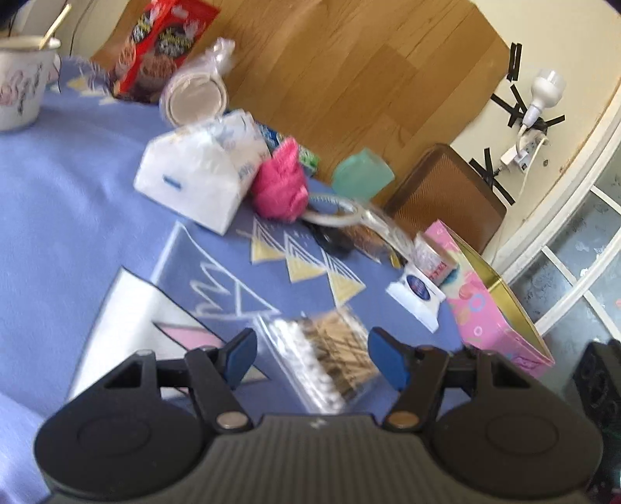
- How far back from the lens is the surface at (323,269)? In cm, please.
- Around 28.0 cm.
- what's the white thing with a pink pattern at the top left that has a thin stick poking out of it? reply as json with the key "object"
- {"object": "cup"}
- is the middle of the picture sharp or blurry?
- fairly sharp
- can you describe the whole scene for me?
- a black gripper reaches over a table covered in a blue cloth with white and yellow shapes on it, with a shiny crinkly packet between its fingertips. further back there's a clutter of things, including a red snack bag, a white carton, something pink and crumpled, and a pink flowery box. behind it all are a wooden panel, a pale wall and a window with white bars.
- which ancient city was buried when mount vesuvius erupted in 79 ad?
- pompeii was buried by that eruption, along with nearby herculaneum.
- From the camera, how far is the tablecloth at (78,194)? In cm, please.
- Around 14.9 cm.
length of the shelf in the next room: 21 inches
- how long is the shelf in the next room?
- the shelf in the next room is 21 inches long.
